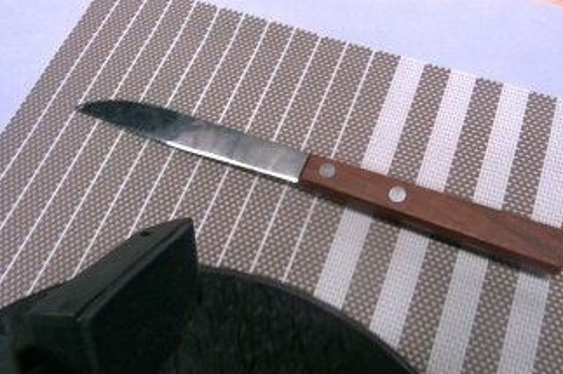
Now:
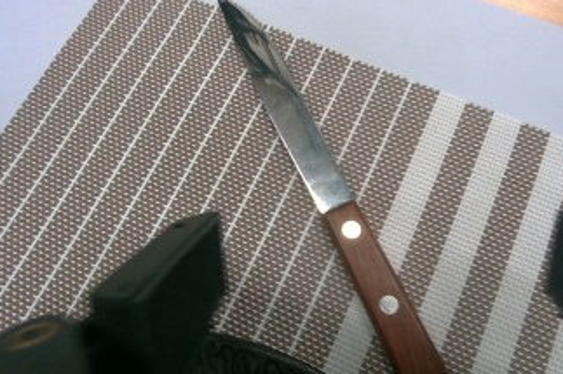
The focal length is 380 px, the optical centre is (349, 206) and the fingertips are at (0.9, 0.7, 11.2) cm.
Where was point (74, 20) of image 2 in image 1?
[69, 23]
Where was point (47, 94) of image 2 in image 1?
[44, 94]
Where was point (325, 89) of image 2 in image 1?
[297, 63]
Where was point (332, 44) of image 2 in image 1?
[301, 24]
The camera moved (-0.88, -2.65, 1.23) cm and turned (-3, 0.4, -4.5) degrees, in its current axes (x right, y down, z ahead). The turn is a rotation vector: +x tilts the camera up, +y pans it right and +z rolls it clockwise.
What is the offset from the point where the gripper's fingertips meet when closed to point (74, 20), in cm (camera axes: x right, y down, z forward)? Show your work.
Match in image 1: (69, 23)
Lens distortion: small
With the camera's turn undone = (69, 23) rotated by (3, -0.4, 4.5) degrees = (73, -26)
Shift in y = -26 - 20 = -46 px
Pixels from centre = -26 - 206 = -232 px
Depth = (focal length · move down - pixels from centre · move ahead) / shift = (380 · (-2.65) - (-232) · 1.23) / (-46) = (-1007 - (-285.36)) / (-46) = -721.64 / (-46) = 15.7 cm
Right of the camera ≈ -11.5 cm
Down from the camera ≈ -7.8 cm
Offset = (right, down, depth) - fingertips = (-11.5, -7.8, 15.7) - (0.9, 0.7, 11.2) = (-12.4, -8.5, 4.5) cm
Between the fingers? no
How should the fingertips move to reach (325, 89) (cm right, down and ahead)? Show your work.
Match in image 1: (297, 63)
Lens distortion: small
With the camera's turn undone = (297, 63) rotated by (3, -0.4, 4.5) degrees = (306, 36)
Shift in y = 36 - 89 = -53 px
Pixels from centre = 36 - 206 = -170 px
Depth = (focal length · move down - pixels from centre · move ahead) / shift = (380 · (-2.65) - (-170) · 1.23) / (-53) = (-1007 - (-209.1)) / (-53) = -797.9 / (-53) = 15.1 cm
Right of the camera = (x - centre x) · depth / focal length = (325 - 349) · 15.1 / 380 = -1.0 cm
Down from the camera = (y - centre y) · depth / focal length = (89 - 206) · 15.1 / 380 = -4.6 cm
Offset = (right, down, depth) - fingertips = (-1.0, -4.6, 15.1) - (0.9, 0.7, 11.2) = (-1.9, -5.3, 3.9) cm
Between the fingers? no
